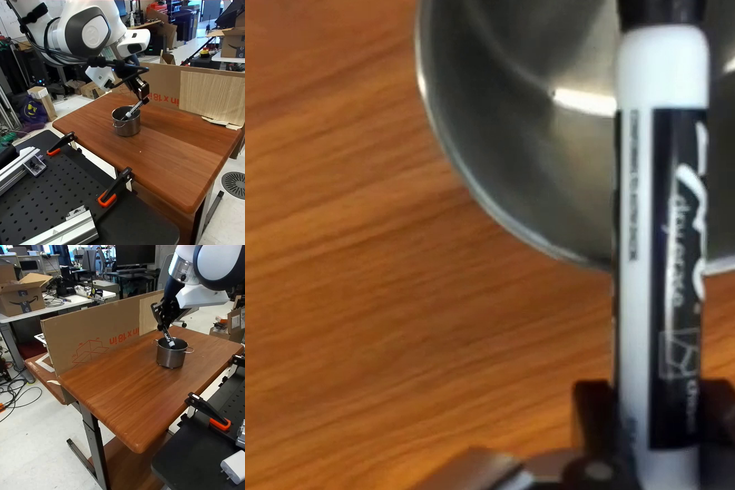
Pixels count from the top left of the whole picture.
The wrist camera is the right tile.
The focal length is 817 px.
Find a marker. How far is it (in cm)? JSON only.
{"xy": [661, 229], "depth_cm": 14.9}
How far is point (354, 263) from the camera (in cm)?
24.8
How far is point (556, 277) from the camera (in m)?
0.254
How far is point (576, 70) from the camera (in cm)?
20.4
